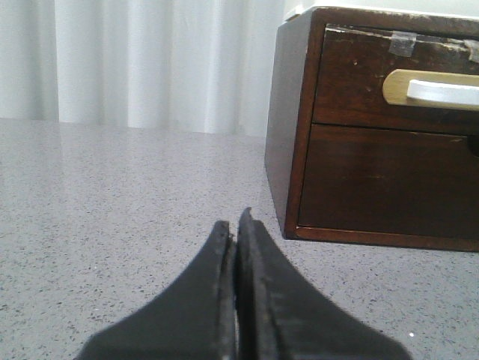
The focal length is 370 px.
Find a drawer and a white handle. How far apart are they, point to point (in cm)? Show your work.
Drawer: pixel (390, 181), depth ≈ 33.9 cm
White handle: pixel (420, 90), depth ≈ 29.3 cm
Offset in the image plane ≈ 7.5 cm
Depth offset = 33.9 − 29.3 = 4.6 cm
Total distance = √(offset in the image plane² + depth offset²) = √(7.5² + 4.6²) = 8.8 cm
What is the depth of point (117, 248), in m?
0.320
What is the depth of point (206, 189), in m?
0.469
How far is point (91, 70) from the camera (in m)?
0.725
